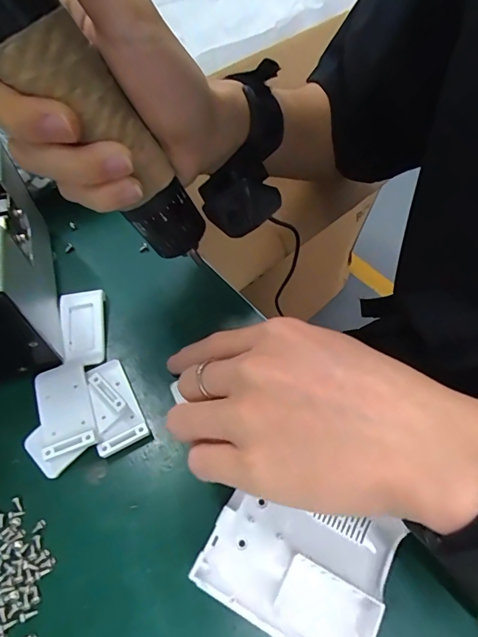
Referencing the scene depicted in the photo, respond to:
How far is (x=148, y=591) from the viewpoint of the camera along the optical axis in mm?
190

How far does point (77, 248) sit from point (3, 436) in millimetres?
141

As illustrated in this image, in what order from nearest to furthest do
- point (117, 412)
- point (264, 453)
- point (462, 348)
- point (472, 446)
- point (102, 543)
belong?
point (472, 446), point (264, 453), point (102, 543), point (117, 412), point (462, 348)

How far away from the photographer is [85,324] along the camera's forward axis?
0.864 feet

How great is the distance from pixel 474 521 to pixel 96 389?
0.188 meters

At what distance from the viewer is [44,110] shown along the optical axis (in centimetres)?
15.5

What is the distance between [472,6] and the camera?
0.680 feet

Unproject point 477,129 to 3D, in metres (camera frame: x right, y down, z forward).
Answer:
(0.137, -0.109, 0.232)

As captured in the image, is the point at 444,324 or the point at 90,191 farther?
the point at 444,324

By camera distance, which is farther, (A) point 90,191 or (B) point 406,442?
(A) point 90,191

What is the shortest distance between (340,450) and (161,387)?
126 millimetres

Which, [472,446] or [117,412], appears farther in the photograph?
[117,412]

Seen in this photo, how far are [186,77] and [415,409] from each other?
0.543 feet

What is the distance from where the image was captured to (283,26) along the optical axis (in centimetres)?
45.1

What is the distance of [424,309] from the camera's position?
0.305 metres

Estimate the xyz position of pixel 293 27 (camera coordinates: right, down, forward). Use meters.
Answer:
(0.064, -0.341, 0.472)

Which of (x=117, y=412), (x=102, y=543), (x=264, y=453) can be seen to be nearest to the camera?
(x=264, y=453)

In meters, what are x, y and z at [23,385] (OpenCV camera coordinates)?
(-0.127, 0.040, 0.237)

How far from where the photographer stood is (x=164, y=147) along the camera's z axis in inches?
7.80

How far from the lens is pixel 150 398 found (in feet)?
0.790

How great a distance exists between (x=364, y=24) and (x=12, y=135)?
23.9 cm

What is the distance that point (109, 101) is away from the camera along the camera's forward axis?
0.167 metres

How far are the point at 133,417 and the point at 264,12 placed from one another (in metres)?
0.548
